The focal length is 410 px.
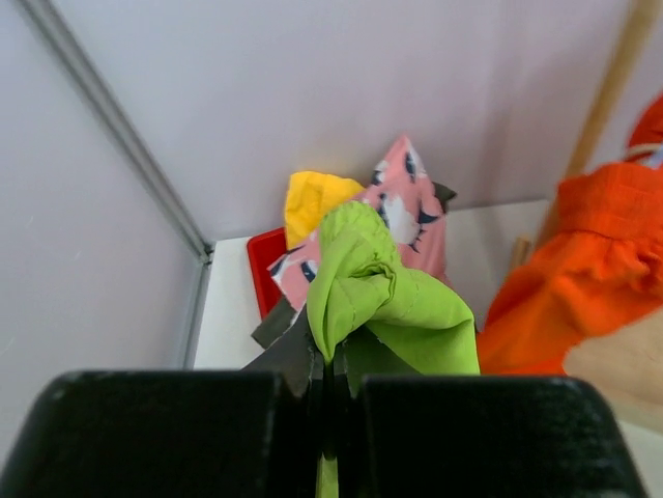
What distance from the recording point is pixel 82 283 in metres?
0.526

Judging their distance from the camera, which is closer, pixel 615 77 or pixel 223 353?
pixel 615 77

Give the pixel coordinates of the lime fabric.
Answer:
(375, 282)

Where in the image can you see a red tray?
(266, 272)

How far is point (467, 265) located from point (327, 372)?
0.682 meters

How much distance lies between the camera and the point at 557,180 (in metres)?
0.750

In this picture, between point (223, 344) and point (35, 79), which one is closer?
point (35, 79)

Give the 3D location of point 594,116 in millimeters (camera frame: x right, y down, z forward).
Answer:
(232, -116, 349)

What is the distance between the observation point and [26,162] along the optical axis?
466mm

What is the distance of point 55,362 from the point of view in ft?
1.539

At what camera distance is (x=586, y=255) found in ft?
1.135

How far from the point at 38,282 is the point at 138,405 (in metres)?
0.538

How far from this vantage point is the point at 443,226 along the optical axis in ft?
2.002

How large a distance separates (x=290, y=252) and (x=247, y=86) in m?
0.264

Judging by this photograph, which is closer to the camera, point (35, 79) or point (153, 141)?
point (35, 79)

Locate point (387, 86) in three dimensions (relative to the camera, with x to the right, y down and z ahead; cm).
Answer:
(8.5, -24.0, 59.4)

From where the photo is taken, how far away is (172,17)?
1.690 feet

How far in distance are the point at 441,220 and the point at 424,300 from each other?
508 mm

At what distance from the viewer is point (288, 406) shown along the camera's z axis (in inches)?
1.62
